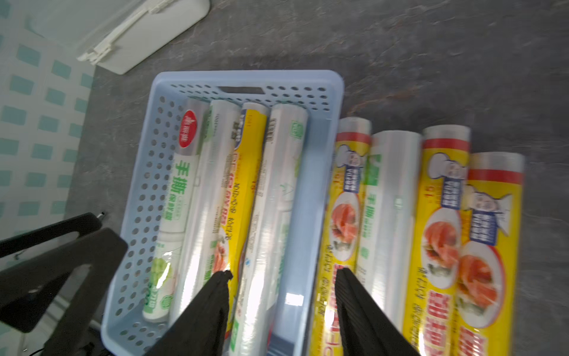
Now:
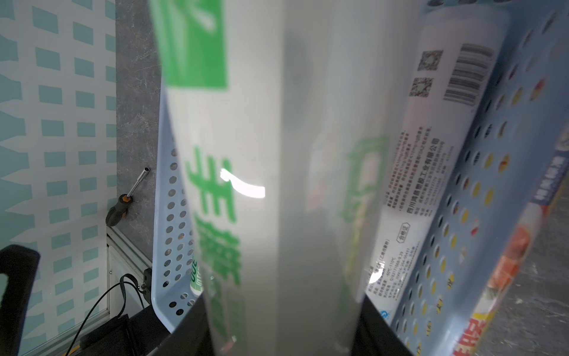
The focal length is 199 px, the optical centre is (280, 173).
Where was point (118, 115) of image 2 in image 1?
[76, 166]
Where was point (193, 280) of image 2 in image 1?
[146, 304]
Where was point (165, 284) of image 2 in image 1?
[119, 312]
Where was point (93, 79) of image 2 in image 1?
[55, 133]
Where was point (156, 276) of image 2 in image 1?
[110, 304]
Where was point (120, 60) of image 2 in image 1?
[89, 119]
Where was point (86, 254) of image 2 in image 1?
out of view
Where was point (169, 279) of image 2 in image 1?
[122, 307]
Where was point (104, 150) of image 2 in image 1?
[50, 200]
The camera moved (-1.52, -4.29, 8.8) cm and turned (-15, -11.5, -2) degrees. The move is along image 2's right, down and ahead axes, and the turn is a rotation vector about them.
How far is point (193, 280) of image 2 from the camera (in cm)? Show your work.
In image 1: (146, 304)
Lens distortion: small, but non-square pixels can throw off triangulation
Depth ≈ 26.0 cm
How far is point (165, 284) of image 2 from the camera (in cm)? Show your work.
In image 1: (119, 312)
Lens distortion: small, but non-square pixels can throw off triangulation
Depth ≈ 25.5 cm
